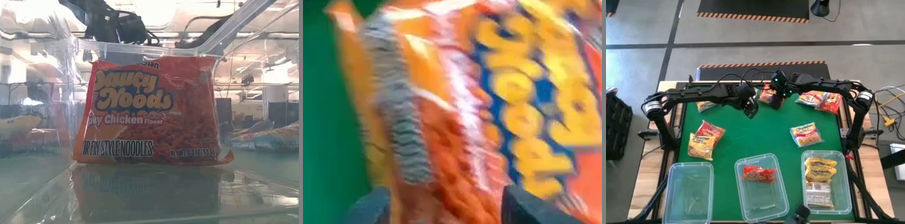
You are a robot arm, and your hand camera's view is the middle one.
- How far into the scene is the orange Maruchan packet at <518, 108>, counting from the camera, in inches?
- 5.8 in
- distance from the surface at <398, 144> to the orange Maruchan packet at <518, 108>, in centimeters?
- 4.6 cm
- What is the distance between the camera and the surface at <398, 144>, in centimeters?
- 14.2 cm
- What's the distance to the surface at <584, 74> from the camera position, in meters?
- 0.154 m
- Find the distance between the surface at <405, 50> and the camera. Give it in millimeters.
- 146 mm
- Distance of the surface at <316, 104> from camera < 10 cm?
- No
